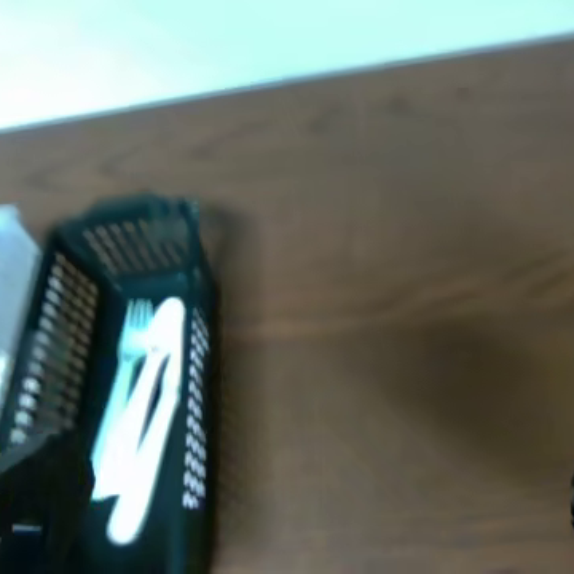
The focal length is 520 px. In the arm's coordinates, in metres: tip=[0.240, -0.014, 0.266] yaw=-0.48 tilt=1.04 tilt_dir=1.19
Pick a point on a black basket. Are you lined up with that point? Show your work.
Black basket: at (126, 255)
Where the gripper would land if it went straight down: below the image
Error right in the image ~ -0.220 m
Error up in the image ~ 0.251 m
Image right, in the arm's axes = (cos(yaw), sin(yaw)) = (cos(-0.48), sin(-0.48)) = (0.887, -0.462)
Image up, in the arm's axes = (-sin(yaw), cos(yaw)) = (0.462, 0.887)
Move = error right * image right + error up * image up = -0.220 * (0.887, -0.462) + 0.251 * (0.462, 0.887) = (-0.079, 0.324) m
Target = tip + move = (0.240, -0.014) + (-0.079, 0.324) = (0.161, 0.310) m
Length of the move = sqrt((-0.079)**2 + 0.324**2) = 0.333 m
Lined up (within 0.02 m)? 0.333 >= 0.02, so no
